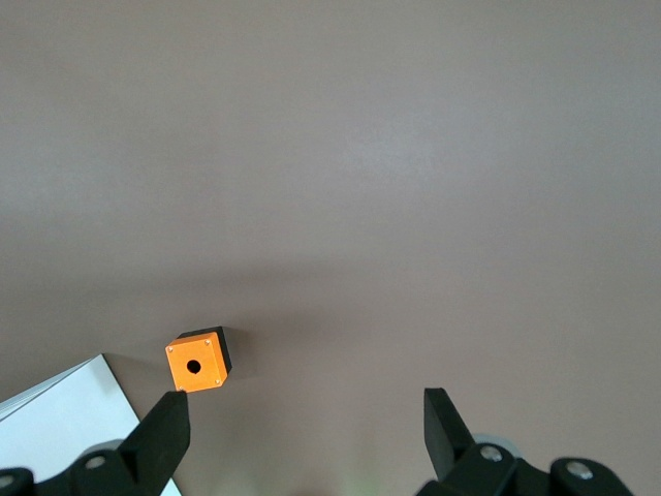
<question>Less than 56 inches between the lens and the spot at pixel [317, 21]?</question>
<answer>Yes</answer>
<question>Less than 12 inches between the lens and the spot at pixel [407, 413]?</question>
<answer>No</answer>
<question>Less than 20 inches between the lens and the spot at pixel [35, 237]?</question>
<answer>No</answer>
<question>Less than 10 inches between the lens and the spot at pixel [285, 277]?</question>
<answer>No</answer>
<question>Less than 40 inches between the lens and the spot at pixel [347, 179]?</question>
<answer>Yes</answer>
